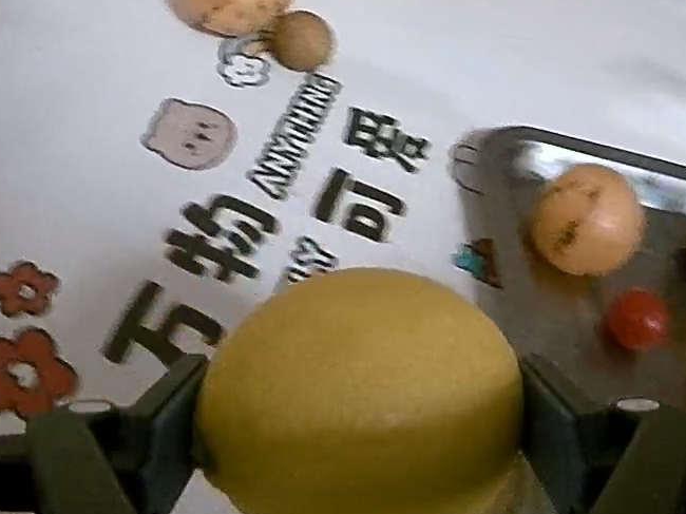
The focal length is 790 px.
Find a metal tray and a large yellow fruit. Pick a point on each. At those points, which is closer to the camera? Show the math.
Metal tray: at (673, 194), depth: about 37.5 cm
Large yellow fruit: at (362, 416), depth: about 11.6 cm
Compare the depths: 11.6 < 37.5
Answer: large yellow fruit
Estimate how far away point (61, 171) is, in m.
0.265
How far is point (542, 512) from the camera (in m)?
0.227
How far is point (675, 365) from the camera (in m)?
0.296
